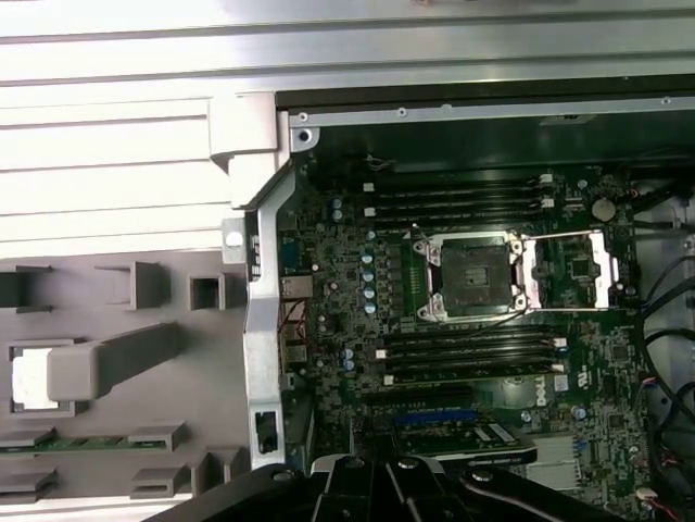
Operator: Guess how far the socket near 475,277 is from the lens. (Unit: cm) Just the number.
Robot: 36.3
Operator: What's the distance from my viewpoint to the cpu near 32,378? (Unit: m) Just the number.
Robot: 0.353
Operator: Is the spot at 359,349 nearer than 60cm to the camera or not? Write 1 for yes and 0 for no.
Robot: 1
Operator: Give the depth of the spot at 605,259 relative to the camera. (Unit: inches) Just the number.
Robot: 12.5
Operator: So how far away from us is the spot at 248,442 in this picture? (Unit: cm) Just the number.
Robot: 37.1
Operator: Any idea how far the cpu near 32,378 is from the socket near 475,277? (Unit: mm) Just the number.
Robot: 378
